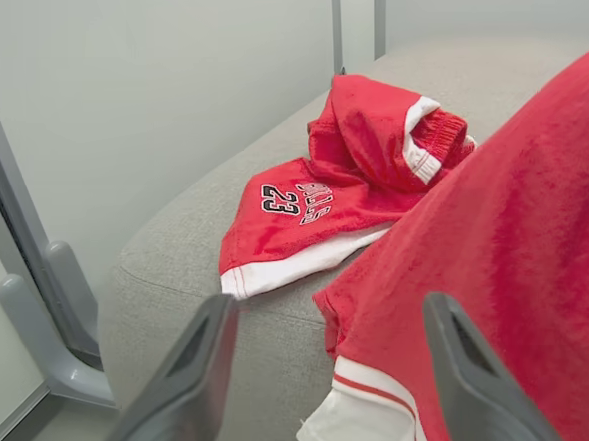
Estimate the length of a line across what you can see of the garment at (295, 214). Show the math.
Physical span ≈ 21.7 cm
Endpoints: (221, 285), (422, 96)
Span in the image = sqrt((422 - 221)^2 + (285 - 96)^2) = 276 px
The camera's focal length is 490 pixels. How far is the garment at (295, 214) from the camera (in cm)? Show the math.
Distance = focal length * physical span / span in the image = 490 * 21.7 / 276 = 38.5 cm
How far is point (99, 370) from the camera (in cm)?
69.5
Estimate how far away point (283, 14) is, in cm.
108.3
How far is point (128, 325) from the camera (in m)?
0.41
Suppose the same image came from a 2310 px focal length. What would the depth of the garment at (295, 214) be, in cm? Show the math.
Distance = focal length * physical span / span in the image = 2310 * 21.7 / 276 = 181.6 cm
